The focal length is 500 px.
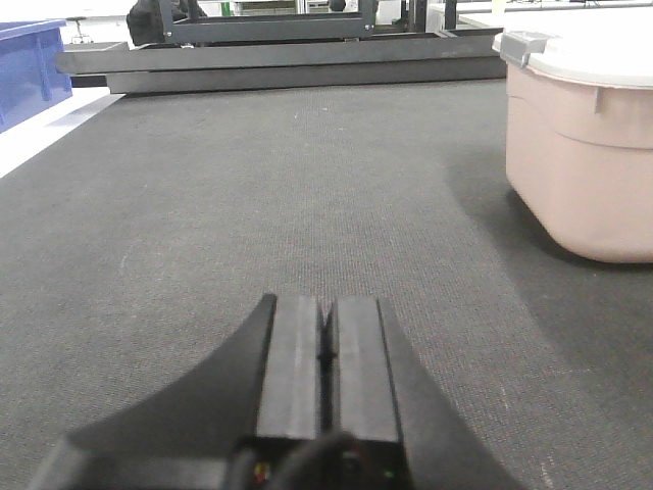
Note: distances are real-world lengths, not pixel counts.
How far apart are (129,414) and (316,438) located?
0.03m

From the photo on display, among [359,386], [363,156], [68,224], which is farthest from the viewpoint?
[363,156]

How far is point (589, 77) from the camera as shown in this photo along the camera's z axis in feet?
0.97

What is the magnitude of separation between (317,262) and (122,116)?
641mm

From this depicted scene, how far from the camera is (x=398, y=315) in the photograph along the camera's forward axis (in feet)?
1.11

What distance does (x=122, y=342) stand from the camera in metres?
0.32

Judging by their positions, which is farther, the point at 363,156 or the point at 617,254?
the point at 363,156

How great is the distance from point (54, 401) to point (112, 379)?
3.1cm

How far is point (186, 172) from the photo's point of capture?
595mm

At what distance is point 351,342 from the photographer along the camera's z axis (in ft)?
0.31

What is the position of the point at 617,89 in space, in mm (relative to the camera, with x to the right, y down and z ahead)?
(174, -77, 291)

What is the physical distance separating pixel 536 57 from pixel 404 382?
312 mm

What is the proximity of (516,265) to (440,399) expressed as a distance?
327mm

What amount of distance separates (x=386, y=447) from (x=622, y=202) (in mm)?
339

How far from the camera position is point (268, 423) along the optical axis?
7.3 cm

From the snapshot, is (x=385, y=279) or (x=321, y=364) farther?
(x=385, y=279)

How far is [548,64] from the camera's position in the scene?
1.033 ft

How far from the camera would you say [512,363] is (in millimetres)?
287

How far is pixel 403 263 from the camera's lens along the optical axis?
391 mm

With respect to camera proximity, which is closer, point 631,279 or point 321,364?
point 321,364

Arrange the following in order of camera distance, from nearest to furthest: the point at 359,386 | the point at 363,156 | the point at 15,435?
the point at 359,386 < the point at 15,435 < the point at 363,156

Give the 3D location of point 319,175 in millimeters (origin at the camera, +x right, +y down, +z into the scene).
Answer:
(6, -55, 576)

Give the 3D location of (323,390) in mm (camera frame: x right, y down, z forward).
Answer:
(2, 28, 86)
